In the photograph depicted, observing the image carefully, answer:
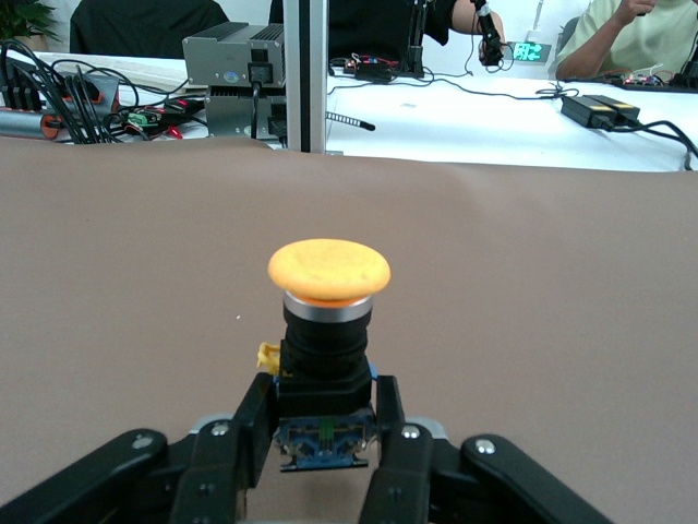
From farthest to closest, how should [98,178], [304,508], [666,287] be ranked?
1. [98,178]
2. [666,287]
3. [304,508]

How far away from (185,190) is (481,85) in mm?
827

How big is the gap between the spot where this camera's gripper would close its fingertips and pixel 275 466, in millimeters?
37

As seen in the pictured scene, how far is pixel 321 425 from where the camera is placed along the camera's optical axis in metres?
0.14

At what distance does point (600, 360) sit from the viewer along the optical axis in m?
0.24

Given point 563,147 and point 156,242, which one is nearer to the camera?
point 156,242

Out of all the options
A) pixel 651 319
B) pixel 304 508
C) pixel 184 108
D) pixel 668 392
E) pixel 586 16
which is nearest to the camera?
pixel 304 508

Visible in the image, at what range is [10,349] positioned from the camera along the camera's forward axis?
228 millimetres

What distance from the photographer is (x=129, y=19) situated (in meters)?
1.34

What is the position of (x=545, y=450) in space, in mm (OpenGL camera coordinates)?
(90, -85, -194)

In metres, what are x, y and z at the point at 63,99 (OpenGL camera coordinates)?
(-0.385, 0.222, -0.559)

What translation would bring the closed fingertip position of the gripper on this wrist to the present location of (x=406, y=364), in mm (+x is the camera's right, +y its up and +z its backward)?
(40, 8, -70)

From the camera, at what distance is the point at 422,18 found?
41.03 inches

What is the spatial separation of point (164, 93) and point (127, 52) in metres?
0.85

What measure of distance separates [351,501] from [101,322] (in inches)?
7.05

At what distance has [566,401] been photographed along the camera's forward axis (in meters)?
0.22

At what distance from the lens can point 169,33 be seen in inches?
54.38

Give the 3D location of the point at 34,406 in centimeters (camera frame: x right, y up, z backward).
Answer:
(-15.1, -6.6, -19.9)

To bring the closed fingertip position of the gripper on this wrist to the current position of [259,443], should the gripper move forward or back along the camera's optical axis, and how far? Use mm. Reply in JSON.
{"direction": "back", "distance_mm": 35}

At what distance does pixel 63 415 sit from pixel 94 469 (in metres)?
0.12

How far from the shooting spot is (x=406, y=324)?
262mm

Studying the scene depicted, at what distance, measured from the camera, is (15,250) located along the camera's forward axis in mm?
307

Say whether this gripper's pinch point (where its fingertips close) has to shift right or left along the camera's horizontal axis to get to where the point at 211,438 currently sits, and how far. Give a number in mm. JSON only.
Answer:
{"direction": "left", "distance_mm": 29}

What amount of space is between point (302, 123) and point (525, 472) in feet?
1.43

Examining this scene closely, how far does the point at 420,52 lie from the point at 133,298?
0.99 m

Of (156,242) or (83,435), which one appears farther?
(156,242)

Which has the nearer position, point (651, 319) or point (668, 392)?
point (668, 392)
